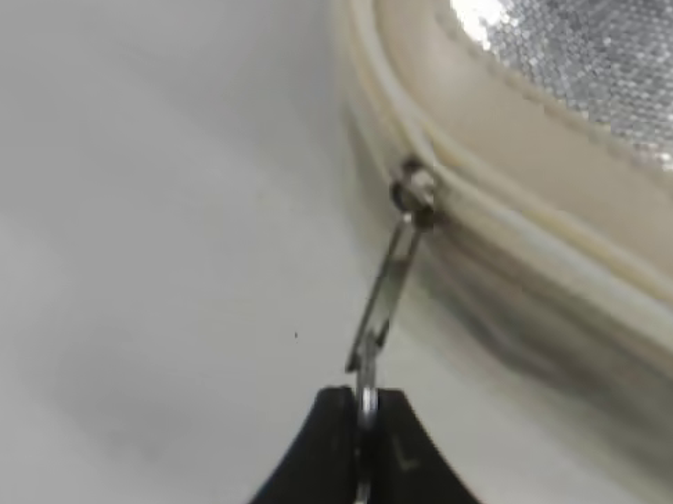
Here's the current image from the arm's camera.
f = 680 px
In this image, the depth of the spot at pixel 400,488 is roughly 8.4 centimeters.
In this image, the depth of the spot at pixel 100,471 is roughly 22.1 centimeters.
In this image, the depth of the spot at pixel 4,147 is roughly 25.0 centimeters.
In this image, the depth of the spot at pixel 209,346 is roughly 22.9 centimeters.
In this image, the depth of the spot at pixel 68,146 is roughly 24.9 centimeters.
